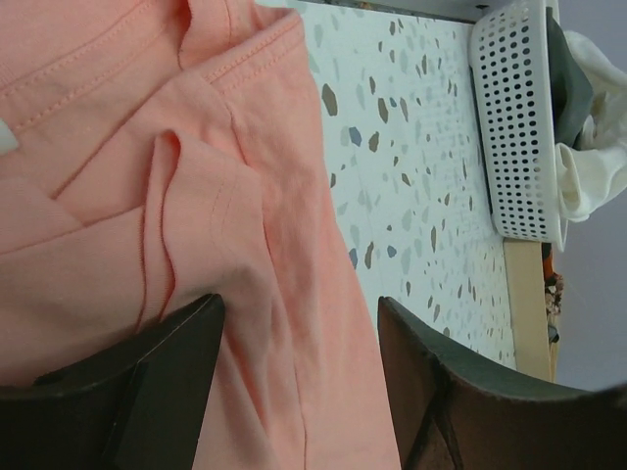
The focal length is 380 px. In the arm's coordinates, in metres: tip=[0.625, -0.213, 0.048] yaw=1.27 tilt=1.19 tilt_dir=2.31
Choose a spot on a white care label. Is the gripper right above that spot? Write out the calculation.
White care label: at (10, 142)
Spot straight below the gripper: (268, 299)
Gap right in the image ≈ -0.088 m
Gap up in the image ≈ 0.044 m
Image right, in the arm's axes = (cos(yaw), sin(yaw)) = (cos(1.27), sin(1.27)) = (0.296, 0.955)
Image up, in the arm's axes = (-sin(yaw), cos(yaw)) = (-0.955, 0.296)
Move = gap right × image right + gap up × image up = -0.088 × (0.296, 0.955) + 0.044 × (-0.955, 0.296) = (-0.068, -0.071) m
New position = tip + move = (0.625, -0.213) + (-0.068, -0.071) = (0.557, -0.284) m
Length of the move = √((-0.068)² + (-0.071)²) = 0.098 m
Lined up (within 0.02 m)? 0.098 ≥ 0.02, so no
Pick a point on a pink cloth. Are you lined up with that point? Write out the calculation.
Pink cloth: at (164, 178)
Spot straight below the gripper: (268, 299)
Gap right in the image ≈ -0.048 m
Gap up in the image ≈ 0.042 m
Image right, in the arm's axes = (cos(yaw), sin(yaw)) = (cos(1.27), sin(1.27)) = (0.296, 0.955)
Image up, in the arm's axes = (-sin(yaw), cos(yaw)) = (-0.955, 0.296)
Move = gap right × image right + gap up × image up = -0.048 × (0.296, 0.955) + 0.042 × (-0.955, 0.296) = (-0.054, -0.033) m
New position = tip + move = (0.625, -0.213) + (-0.054, -0.033) = (0.571, -0.246) m
Length of the move = √((-0.054)² + (-0.033)²) = 0.063 m
Lined up (within 0.02 m)? 0.063 ≥ 0.02, so no
